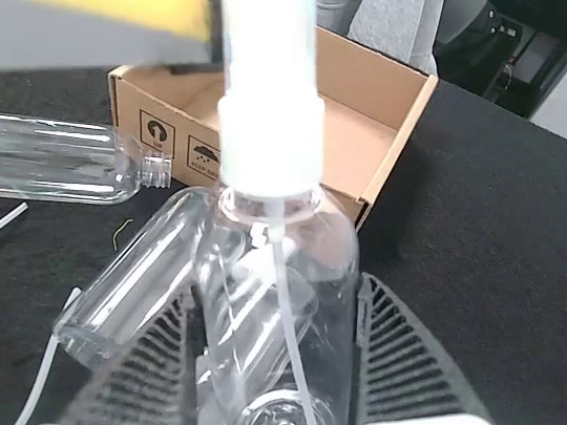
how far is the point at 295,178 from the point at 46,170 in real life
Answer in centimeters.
18.8
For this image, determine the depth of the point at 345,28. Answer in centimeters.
61.1
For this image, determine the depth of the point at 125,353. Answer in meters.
0.104
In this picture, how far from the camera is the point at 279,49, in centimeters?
9.3
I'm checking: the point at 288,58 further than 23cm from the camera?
no
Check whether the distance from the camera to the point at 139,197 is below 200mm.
no
